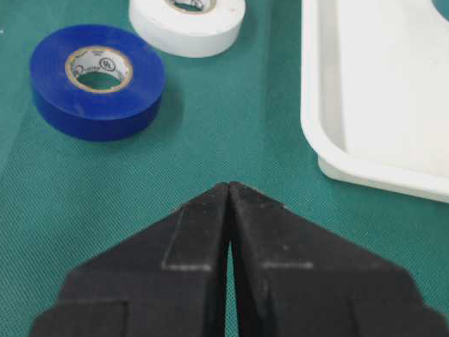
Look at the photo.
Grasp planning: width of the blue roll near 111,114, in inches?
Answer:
Best guess: 2.8 inches.
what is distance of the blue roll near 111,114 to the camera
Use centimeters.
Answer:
Maybe 28.8 centimeters.
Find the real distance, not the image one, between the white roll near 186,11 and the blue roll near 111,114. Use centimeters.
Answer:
About 9.7 centimeters, straight-line.
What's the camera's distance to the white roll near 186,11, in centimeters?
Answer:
Around 34.5 centimeters.
